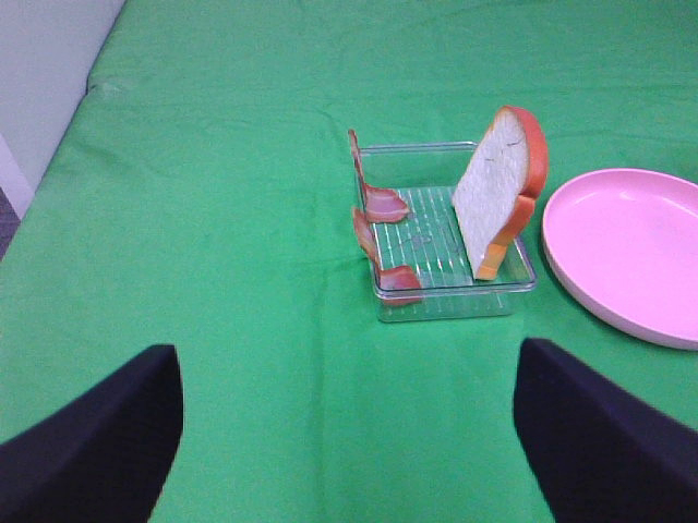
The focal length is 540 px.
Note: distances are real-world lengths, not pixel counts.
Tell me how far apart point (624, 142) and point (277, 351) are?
489 millimetres

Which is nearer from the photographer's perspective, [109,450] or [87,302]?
[109,450]

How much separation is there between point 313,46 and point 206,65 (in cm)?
16.0

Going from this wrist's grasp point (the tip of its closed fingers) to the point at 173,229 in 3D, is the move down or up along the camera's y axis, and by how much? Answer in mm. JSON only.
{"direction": "up", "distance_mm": 40}

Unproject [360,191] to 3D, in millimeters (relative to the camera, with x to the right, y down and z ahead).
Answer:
(13, -44, 507)

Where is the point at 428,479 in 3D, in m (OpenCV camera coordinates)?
(0.056, 0.168, 0.375)

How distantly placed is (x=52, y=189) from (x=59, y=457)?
0.568 meters

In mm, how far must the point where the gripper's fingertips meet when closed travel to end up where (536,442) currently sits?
41

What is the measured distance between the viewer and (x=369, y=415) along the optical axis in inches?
15.95

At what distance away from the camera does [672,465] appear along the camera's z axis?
70 mm

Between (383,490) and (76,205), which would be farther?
(76,205)

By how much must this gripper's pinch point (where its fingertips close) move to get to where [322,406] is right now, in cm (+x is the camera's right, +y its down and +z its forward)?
(-1.9, 9.7, 28.8)

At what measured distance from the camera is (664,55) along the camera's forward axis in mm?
804

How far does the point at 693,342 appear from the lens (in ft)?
1.415

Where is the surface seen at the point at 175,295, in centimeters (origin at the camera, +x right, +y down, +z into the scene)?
(-15.2, 5.2, 47.7)

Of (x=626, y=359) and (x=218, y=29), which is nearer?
(x=626, y=359)

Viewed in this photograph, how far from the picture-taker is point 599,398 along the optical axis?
9.1 cm

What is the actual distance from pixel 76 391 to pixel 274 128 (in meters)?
0.367

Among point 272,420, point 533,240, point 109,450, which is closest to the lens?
point 109,450

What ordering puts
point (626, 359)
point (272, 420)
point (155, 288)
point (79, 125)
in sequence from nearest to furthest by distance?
1. point (272, 420)
2. point (626, 359)
3. point (155, 288)
4. point (79, 125)

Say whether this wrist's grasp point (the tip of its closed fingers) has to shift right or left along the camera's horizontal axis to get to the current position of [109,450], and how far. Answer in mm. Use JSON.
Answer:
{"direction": "left", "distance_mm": 38}

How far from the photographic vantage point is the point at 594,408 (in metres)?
0.088

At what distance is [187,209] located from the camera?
0.552 m

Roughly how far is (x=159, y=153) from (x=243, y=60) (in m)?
0.226

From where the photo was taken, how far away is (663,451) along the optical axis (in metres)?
0.075

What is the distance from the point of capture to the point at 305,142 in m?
0.637

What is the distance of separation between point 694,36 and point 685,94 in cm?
19.2
